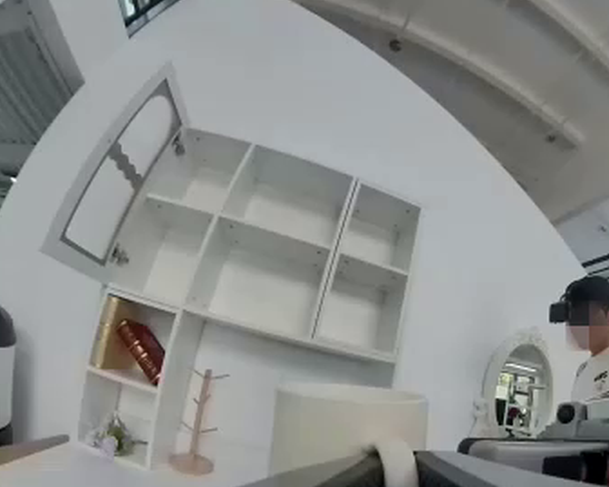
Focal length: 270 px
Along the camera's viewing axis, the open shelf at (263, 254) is 115.8 centimetres out.
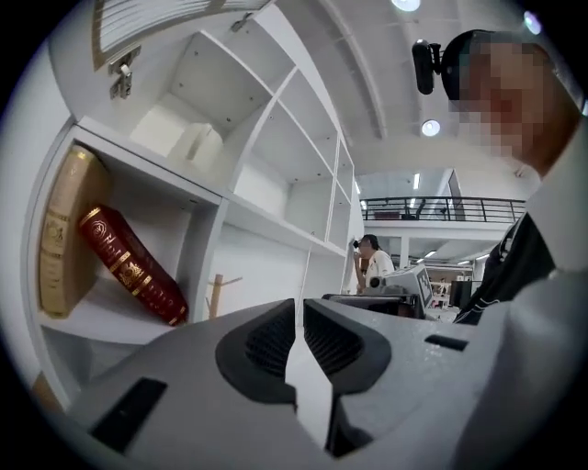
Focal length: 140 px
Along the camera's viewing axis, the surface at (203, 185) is 18.9 centimetres out.
